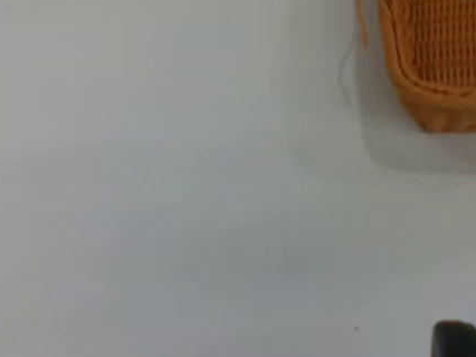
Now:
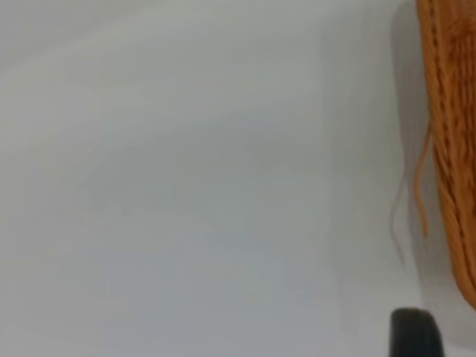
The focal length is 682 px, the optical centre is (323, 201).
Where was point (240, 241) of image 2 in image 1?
[199, 73]
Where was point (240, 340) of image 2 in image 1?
[193, 151]
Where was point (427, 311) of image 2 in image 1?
[365, 138]
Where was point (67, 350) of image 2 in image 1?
[29, 149]
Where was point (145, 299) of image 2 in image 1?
[107, 113]
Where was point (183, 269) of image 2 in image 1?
[144, 91]
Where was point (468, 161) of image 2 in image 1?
[411, 23]
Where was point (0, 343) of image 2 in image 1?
out of view
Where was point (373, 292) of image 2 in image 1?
[318, 120]
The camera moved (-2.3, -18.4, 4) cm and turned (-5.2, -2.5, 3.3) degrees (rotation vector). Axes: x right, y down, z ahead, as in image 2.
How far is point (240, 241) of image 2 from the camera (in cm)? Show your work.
In image 1: (199, 73)
Lens distortion: small
Corrected for the turn = (199, 73) rotated by (5.2, 2.5, -3.3) degrees = (218, 16)
Shift in y = 16 − 241 = -225 px
Pixels from centre = 16 − 201 = -185 px
Depth = (focal length × move down − pixels from centre × move ahead) ÷ shift = (682 × (-18.4) − (-185) × 4) ÷ (-225) = (-12548.8 − (-740)) ÷ (-225) = -11808.8 ÷ (-225) = 52.5 cm
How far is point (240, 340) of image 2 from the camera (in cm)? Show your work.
In image 1: (193, 151)
Lens distortion: small
Corrected for the turn = (193, 151) rotated by (5.2, 2.5, -3.3) degrees = (218, 96)
Shift in y = 96 − 340 = -244 px
Pixels from centre = 96 − 201 = -105 px
Depth = (focal length × move down − pixels from centre × move ahead) ÷ shift = (682 × (-18.4) − (-105) × 4) ÷ (-244) = (-12548.8 − (-420)) ÷ (-244) = -12128.8 ÷ (-244) = 49.7 cm
